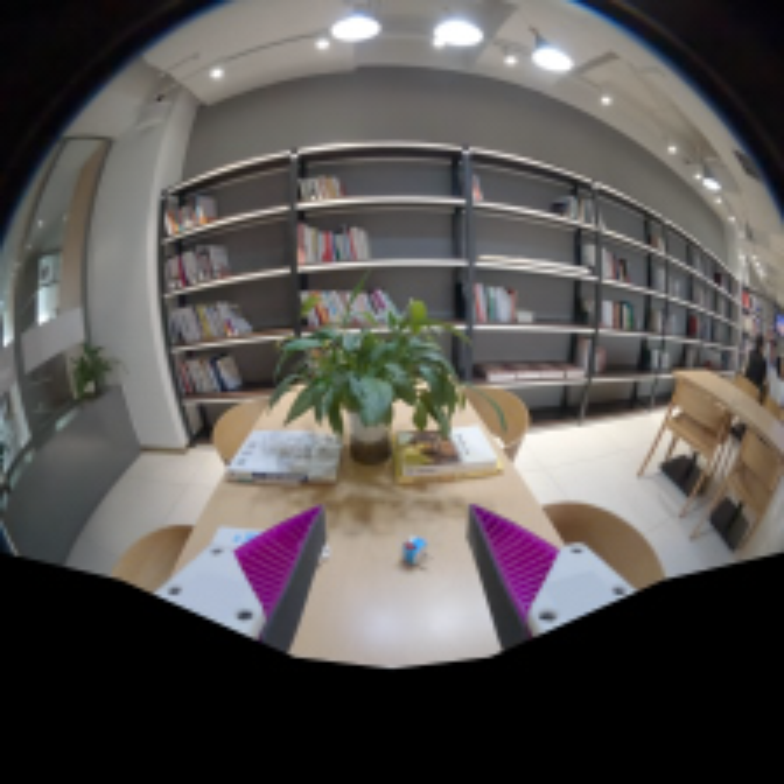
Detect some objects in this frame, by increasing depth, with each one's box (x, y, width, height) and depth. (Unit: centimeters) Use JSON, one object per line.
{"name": "wooden table", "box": [175, 448, 389, 217], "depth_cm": 35.2}
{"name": "small blue toy", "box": [402, 536, 25, 31], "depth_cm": 42.1}
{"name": "wooden chair", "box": [542, 504, 123, 84], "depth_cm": 48.2}
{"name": "yellow book", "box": [392, 427, 112, 56], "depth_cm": 64.7}
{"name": "white book", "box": [224, 430, 119, 53], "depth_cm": 66.1}
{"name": "wooden chair", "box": [214, 399, 52, 63], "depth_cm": 97.9}
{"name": "wooden chair", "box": [466, 388, 62, 74], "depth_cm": 99.7}

